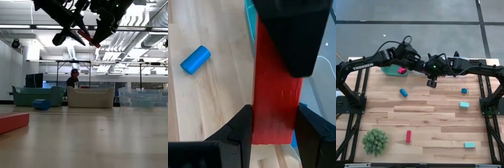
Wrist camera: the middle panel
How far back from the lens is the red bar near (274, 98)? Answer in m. 0.090 metres
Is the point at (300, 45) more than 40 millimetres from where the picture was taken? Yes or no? Yes
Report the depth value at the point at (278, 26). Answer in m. 0.071 metres
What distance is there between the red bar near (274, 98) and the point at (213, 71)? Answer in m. 0.276 metres
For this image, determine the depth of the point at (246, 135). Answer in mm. 71 millimetres
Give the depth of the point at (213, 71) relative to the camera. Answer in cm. 34.4 centimetres
